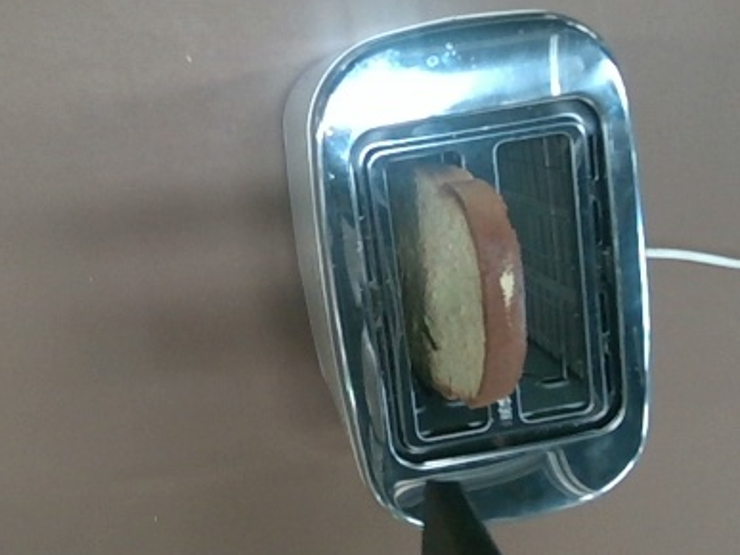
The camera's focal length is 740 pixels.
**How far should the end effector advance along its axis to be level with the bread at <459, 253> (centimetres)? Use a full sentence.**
In the gripper's forward direction, the gap from the tips to the bread at <459, 253> measures 15.2 centimetres.

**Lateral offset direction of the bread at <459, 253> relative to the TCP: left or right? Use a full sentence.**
With the gripper as reference, the bread at <459, 253> sits to the right.

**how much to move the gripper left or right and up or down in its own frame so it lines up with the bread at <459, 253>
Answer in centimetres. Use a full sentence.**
To center the bread at <459, 253> on the tool axis, the gripper moves 9.5 centimetres right and 3.1 centimetres up.

